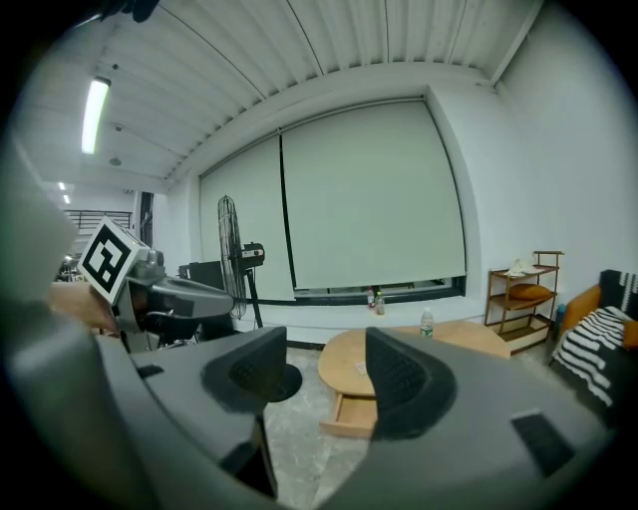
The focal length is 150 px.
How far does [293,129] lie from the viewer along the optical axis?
4.984 ft

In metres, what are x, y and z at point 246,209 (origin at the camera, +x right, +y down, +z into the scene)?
(-0.988, -0.582, 1.781)

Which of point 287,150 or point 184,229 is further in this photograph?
point 184,229

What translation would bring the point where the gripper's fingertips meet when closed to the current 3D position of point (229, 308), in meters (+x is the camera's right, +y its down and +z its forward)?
(-0.117, 0.019, 0.069)

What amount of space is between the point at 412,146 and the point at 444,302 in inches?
61.41

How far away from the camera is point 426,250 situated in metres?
1.232

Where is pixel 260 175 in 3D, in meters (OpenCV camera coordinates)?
(-0.787, -0.992, 1.688)

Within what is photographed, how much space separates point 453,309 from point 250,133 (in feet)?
9.838

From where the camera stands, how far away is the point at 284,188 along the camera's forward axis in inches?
63.23

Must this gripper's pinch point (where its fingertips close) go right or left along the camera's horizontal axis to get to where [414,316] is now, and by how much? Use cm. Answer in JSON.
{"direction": "right", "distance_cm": 77.8}

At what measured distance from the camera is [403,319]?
112.9 centimetres

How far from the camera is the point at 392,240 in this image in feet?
4.322

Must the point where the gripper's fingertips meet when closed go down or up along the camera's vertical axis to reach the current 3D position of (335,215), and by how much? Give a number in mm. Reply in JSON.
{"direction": "up", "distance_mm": 438}

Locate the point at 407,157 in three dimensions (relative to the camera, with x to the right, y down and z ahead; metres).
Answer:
(0.815, -0.943, 1.207)

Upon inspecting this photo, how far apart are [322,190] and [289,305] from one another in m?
1.406

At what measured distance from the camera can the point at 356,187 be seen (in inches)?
54.12

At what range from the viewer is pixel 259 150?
66.16 inches

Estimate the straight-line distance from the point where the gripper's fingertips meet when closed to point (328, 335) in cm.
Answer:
144.6

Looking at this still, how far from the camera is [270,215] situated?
1.671m

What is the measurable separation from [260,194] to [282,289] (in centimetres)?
117.8

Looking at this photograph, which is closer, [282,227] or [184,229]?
[282,227]

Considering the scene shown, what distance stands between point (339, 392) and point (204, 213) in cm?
288.5

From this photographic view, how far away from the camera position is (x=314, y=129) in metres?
1.445

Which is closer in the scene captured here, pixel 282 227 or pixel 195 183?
pixel 282 227

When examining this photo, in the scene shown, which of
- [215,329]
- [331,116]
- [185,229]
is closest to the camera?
[331,116]

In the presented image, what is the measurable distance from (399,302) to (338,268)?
2.420 feet

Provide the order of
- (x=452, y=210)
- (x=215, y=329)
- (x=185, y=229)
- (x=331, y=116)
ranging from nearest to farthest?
1. (x=452, y=210)
2. (x=331, y=116)
3. (x=215, y=329)
4. (x=185, y=229)
